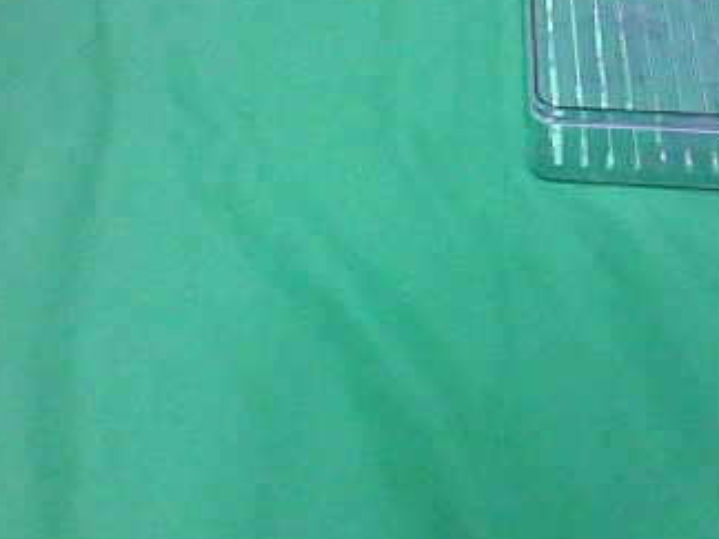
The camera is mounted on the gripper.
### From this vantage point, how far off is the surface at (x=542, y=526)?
14.8 in.

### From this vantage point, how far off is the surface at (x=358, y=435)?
15.5 in.

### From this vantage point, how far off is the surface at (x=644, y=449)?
15.4 in.

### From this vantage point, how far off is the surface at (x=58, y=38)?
19.7 in.

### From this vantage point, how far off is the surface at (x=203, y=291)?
16.7 in.

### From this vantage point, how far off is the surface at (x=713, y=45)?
19.7 in.

